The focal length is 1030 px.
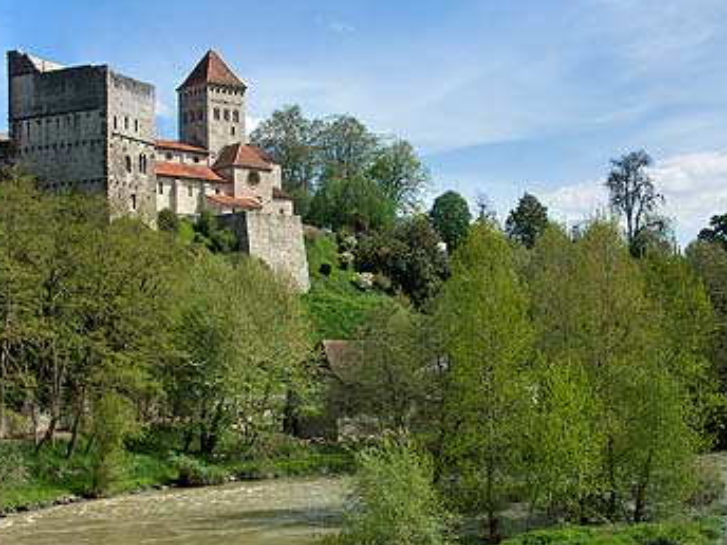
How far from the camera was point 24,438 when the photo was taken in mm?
44843

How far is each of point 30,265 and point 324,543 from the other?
23269mm

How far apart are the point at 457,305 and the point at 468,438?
3563 mm

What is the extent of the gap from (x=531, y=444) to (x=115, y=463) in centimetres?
2004

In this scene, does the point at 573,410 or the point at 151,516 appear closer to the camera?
the point at 573,410

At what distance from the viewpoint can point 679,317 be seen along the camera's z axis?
31790 millimetres

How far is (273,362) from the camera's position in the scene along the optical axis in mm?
48931

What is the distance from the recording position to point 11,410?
44.2m

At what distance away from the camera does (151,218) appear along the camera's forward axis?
8160 cm

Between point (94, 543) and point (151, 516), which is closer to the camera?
point (94, 543)

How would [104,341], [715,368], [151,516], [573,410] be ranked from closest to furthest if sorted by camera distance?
1. [573,410]
2. [151,516]
3. [104,341]
4. [715,368]

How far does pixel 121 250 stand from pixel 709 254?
36715mm

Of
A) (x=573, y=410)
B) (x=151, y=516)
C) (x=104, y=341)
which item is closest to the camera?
(x=573, y=410)

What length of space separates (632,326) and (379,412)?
11.7m

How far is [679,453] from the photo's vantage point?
26.7 m

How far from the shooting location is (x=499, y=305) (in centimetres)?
2650

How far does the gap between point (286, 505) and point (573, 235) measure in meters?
18.2

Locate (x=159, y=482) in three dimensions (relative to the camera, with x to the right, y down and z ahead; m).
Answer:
(-8.37, 8.68, 42.42)

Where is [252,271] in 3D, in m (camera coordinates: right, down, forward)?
(-5.78, -0.02, 54.50)

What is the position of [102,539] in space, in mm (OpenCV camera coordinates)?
(-7401, 7614, 29272)

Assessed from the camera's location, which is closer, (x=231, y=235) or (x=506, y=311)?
(x=506, y=311)

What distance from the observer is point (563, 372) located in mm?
26286

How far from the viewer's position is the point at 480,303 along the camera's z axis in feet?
87.2
